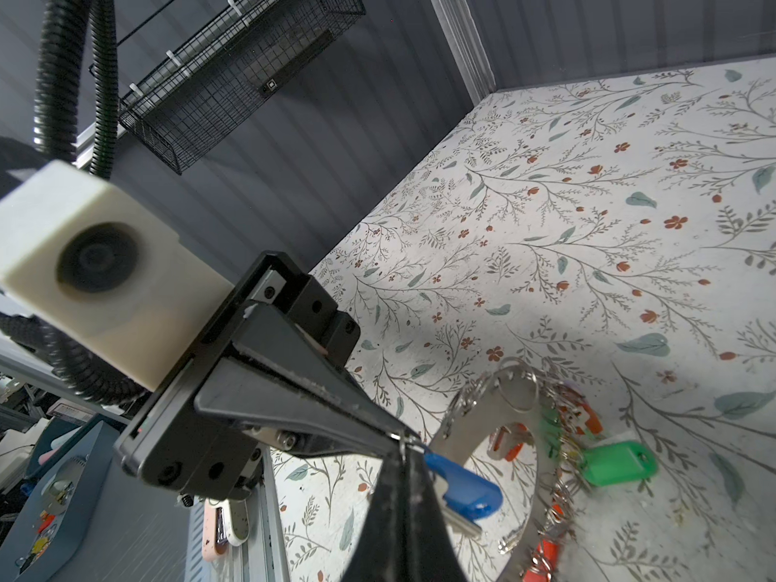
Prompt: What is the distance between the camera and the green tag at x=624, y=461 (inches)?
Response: Approximately 7.9 inches.

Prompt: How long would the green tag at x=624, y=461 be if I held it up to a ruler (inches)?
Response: Approximately 1.8 inches.

